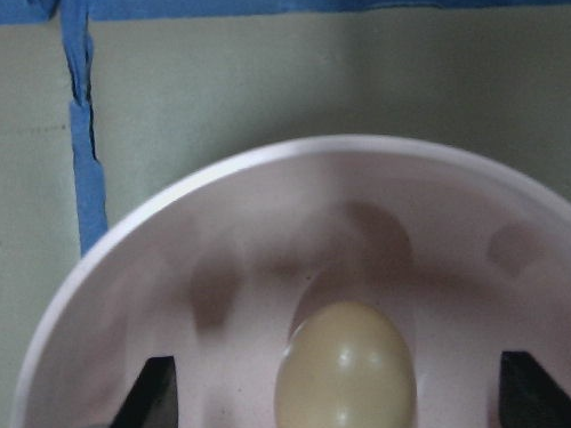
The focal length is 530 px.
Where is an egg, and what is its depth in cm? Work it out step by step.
Position in the image: (344, 385)
Edges: (278, 376), (413, 376)
Size in the image = 413 - 278 = 135 px
Real size ≈ 4.0 cm
Distance = focal length * real size / size in the image = 530 * 4.0 / 135 = 15.7 cm
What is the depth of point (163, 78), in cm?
17.3
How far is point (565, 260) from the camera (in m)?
0.121
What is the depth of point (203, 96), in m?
0.174
